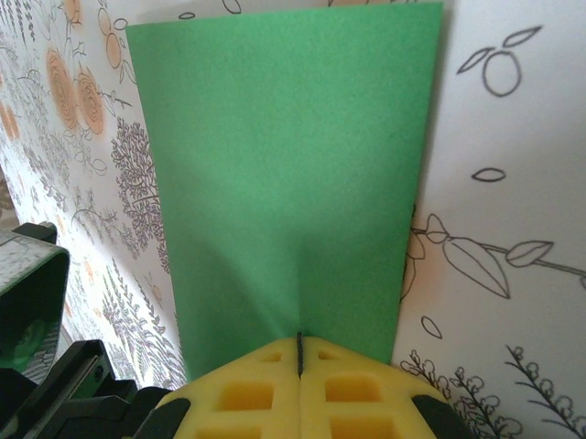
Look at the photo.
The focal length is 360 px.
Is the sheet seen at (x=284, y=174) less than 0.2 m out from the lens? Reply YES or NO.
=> YES.
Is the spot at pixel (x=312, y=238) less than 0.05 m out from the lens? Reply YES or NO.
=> NO.
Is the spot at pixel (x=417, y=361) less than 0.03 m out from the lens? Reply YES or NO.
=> NO.
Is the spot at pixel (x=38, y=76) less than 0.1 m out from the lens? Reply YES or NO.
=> NO.
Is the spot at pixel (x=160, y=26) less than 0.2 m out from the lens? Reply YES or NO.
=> YES.
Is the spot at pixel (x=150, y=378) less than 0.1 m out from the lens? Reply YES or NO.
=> NO.
